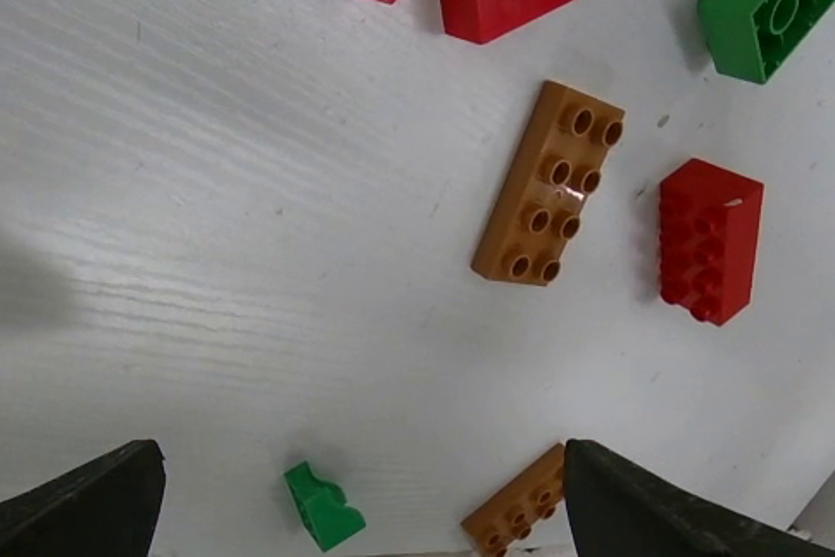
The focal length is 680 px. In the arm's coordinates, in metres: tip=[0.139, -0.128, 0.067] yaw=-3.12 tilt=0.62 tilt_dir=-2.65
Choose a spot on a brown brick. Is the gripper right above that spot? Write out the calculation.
Brown brick: at (518, 500)
Spot straight below the gripper: (244, 327)
Gap right in the picture: about 0.118 m
Gap up in the picture: about -0.134 m
Picture right, in the arm's axes = (cos(yaw), sin(yaw)) = (cos(-3.12), sin(-3.12)) = (-1.000, -0.022)
Picture up, in the arm's axes = (-sin(yaw), cos(yaw)) = (0.022, -1.000)
Move = gap right * picture right + gap up * picture up = 0.118 * (-1.000, -0.022) + (-0.134) * (0.022, -1.000) = (-0.121, 0.131) m
Target = tip + move = (0.139, -0.128) + (-0.121, 0.131) = (0.018, 0.003) m
Distance to move = sqrt((-0.121)^2 + 0.131^2) = 0.178 m
Lined up (within 0.02 m)? 0.178 >= 0.02, so no
